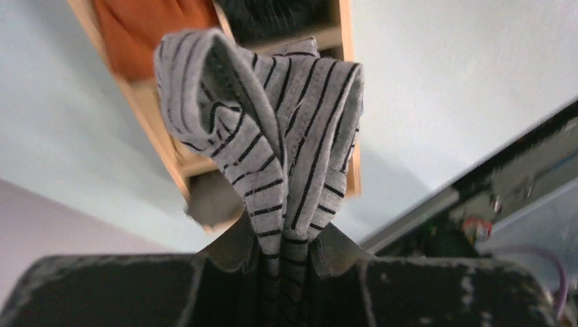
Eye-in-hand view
Q: If I'm looking through this camera, how far away is pixel (192,60)?
A: roughly 2.9 inches
Q: Please tell me the depth of pixel (323,24) as seen from the camera.
A: roughly 7.8 inches
Q: Which of these is closer to the viewer: pixel (282,13) or pixel (364,85)?
A: pixel (282,13)
Q: Is pixel (395,187) set back farther from the camera than pixel (31,102)? (yes/no)
A: yes
Q: how far is pixel (31,102) from pixel (323,24) in real life
A: roughly 9.6 inches
